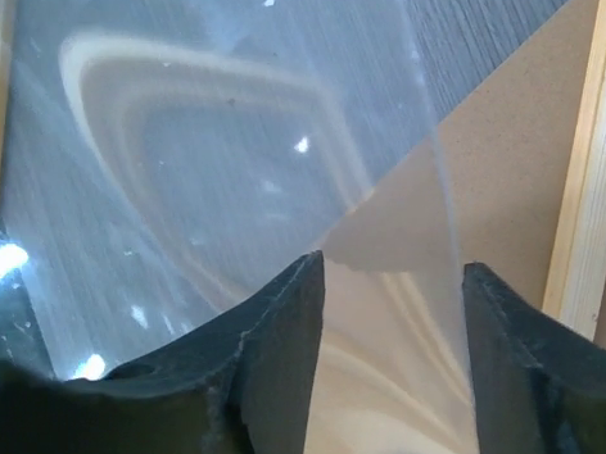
Need to know the nearer one: the surface at x=161, y=59 or the surface at x=385, y=244.
[A] the surface at x=385, y=244
[B] the surface at x=161, y=59
[A]
Which lies at the greater depth: the surface at x=96, y=67 or the surface at x=597, y=167?
[A] the surface at x=96, y=67
[B] the surface at x=597, y=167
[A]
What is the depth value of the surface at x=536, y=62?
[A] 36.9 centimetres
[B] 22.0 centimetres
[B]
what is distance of the surface at x=134, y=349 to the camera
[A] 56.2 centimetres
[B] 100.5 centimetres
[C] 17.6 centimetres
[D] 31.4 centimetres
[D]
